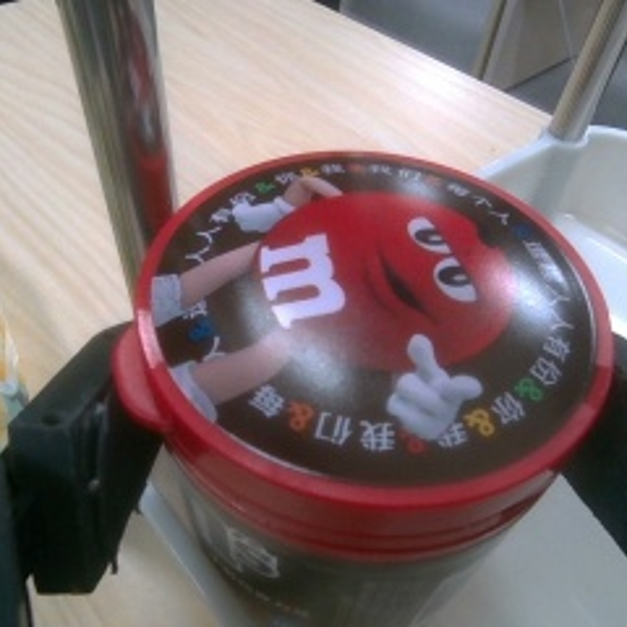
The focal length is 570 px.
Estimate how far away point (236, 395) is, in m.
0.07
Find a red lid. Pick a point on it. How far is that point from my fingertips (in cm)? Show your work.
Where the fingertips would meet: pixel (344, 346), depth ≈ 11.2 cm
Red lid: pixel (374, 335), depth ≈ 7.3 cm
Forward = object depth − fingertip depth = 7.3 − 11.2 = -3.9 cm
Right of the fingertips ≈ 0.1 cm
Down from the fingertips ≈ -0.4 cm
Straight-line distance = √(forward² + right² + down²) = √((-3.9)² + 0.1² + (-0.4)²) = 3.9 cm
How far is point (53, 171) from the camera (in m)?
0.29
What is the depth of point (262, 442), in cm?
6.3
